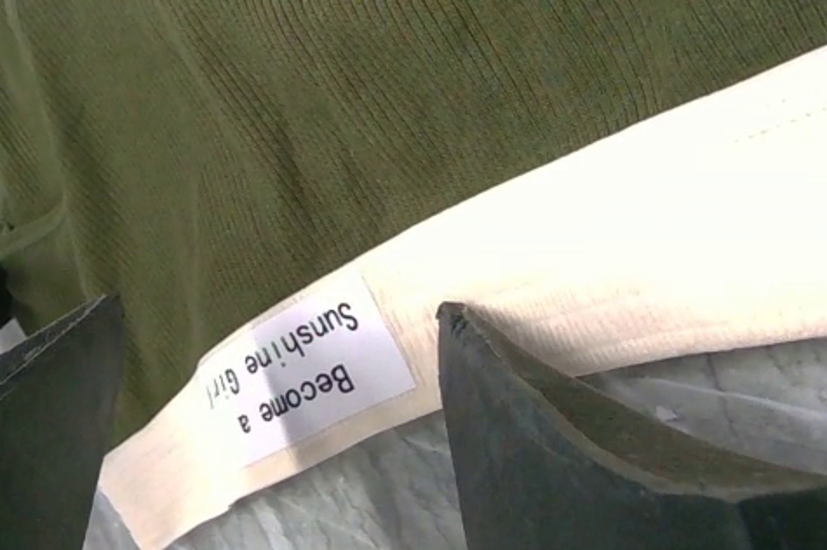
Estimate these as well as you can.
### Ignore everything else; how wide is the white label? Report lengths in inches. Just the number.
1.2

### Measure the green fabric at (305, 13) to the white label at (310, 366), straight line. Report lengths in inches. Just the number.
3.3

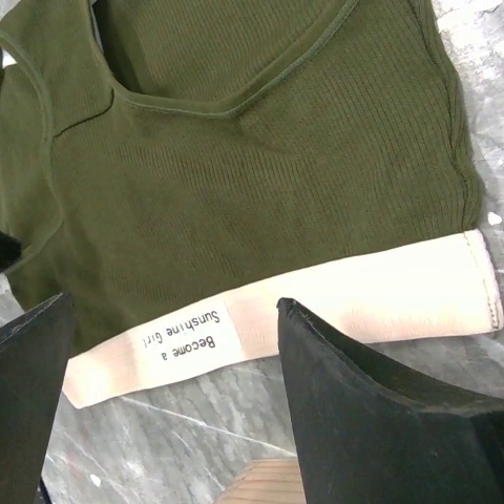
### Measure the white label at (192, 335) to the cream waistband at (415, 291), straight line. Report lengths in inches. Just the number.
4.5

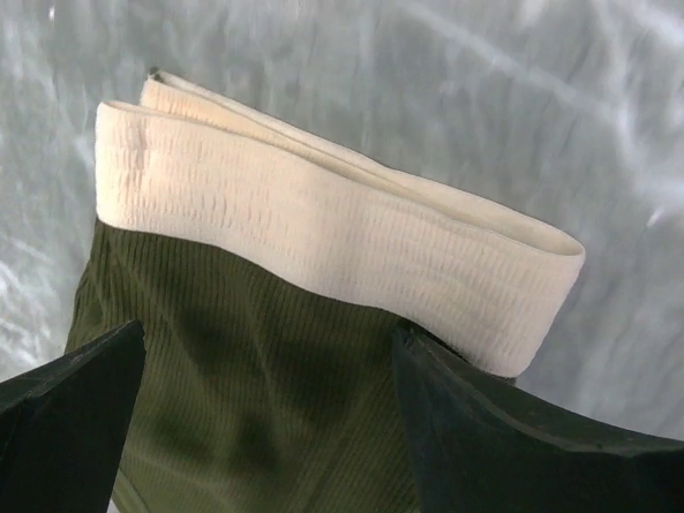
### Measure the underwear at (276, 247) to the green fabric at (265, 464), straight line. Report lengths in inches. Just the number.
3.0

